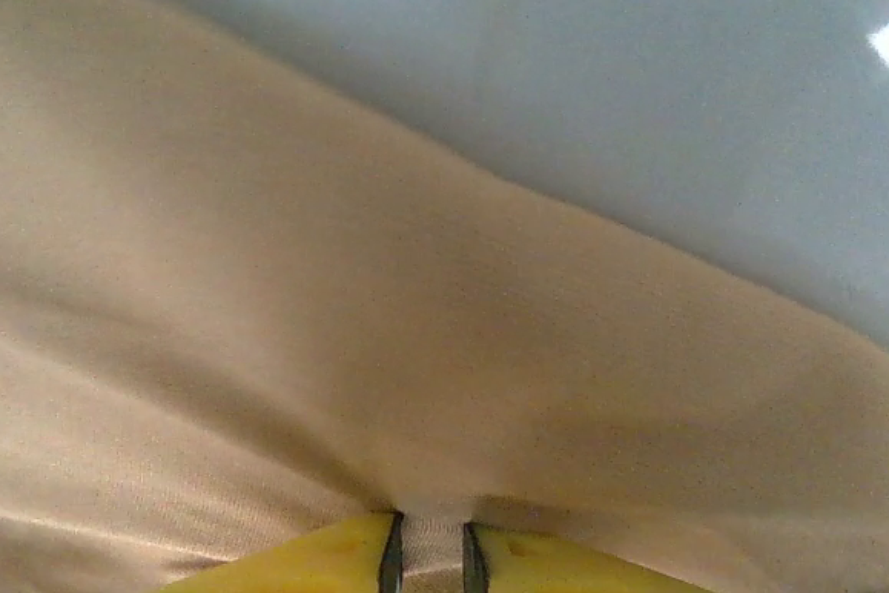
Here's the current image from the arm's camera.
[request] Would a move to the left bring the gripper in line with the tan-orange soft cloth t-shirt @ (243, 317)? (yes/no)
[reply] yes
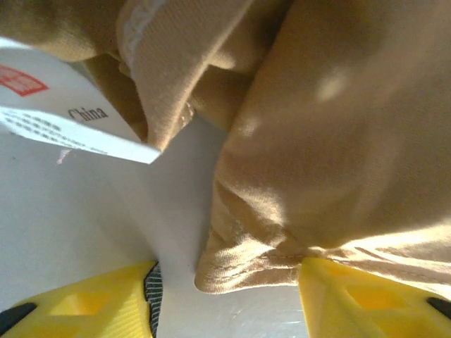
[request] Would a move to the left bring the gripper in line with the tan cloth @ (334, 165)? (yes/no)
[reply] no
